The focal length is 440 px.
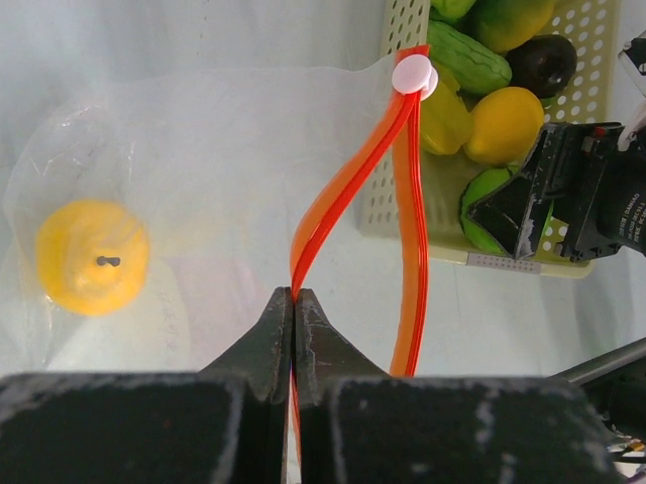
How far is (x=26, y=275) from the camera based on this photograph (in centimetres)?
29.8

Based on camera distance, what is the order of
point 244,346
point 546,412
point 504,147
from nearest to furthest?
point 546,412
point 244,346
point 504,147

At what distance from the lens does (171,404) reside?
3.2 cm

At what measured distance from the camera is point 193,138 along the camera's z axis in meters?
0.343

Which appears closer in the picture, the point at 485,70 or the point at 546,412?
the point at 546,412

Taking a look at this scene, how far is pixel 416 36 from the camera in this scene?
13.69 inches

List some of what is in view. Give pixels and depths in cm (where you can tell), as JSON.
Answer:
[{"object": "clear zip-top bag", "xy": [203, 141]}, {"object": "yellow fruit", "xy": [92, 257], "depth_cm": 28.1}]

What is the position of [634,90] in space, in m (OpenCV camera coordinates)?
(0.381, -0.186, 0.549)

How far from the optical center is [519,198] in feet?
1.099

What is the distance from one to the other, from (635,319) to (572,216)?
34.0 centimetres

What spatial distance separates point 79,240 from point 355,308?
236mm

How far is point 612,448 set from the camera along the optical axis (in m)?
0.524

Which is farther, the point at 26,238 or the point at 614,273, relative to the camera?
the point at 614,273

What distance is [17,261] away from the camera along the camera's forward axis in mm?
295

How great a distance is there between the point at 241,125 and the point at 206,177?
0.053m

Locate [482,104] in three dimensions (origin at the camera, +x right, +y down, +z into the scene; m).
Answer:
(0.145, -0.125, 0.402)

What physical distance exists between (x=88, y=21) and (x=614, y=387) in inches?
25.20

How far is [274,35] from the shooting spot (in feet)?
1.210
